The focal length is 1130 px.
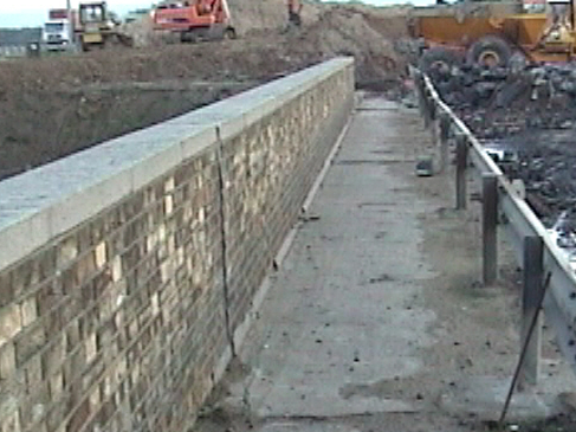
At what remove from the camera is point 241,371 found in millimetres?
6311

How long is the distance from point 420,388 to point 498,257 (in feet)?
11.3

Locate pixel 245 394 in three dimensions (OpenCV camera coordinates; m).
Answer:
(-0.22, 0.94, 5.93)

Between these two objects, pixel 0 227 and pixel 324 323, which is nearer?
pixel 0 227

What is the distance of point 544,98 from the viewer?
92.7 ft

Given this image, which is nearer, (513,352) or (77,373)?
(77,373)

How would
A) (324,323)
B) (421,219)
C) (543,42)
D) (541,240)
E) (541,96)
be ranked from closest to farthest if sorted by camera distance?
(541,240) → (324,323) → (421,219) → (541,96) → (543,42)

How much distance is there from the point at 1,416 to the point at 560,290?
112 inches

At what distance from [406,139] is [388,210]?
8255mm

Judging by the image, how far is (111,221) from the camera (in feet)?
13.8

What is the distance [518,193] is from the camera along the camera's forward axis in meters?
7.49

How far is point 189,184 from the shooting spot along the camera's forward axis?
559 centimetres

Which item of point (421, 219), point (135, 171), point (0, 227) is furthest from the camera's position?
point (421, 219)

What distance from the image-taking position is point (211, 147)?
6.19m

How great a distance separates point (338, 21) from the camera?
45808mm

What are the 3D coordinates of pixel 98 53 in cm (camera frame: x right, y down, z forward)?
(-717, -615, 4300)

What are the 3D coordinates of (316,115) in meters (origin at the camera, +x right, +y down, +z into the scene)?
(0.36, -1.28, 14.38)

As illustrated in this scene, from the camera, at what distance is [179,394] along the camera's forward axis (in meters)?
5.17

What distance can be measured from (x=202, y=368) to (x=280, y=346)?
3.97ft

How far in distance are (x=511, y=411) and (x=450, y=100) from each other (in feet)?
89.2

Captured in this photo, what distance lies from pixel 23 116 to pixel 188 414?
34549 millimetres

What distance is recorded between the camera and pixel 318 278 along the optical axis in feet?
28.0
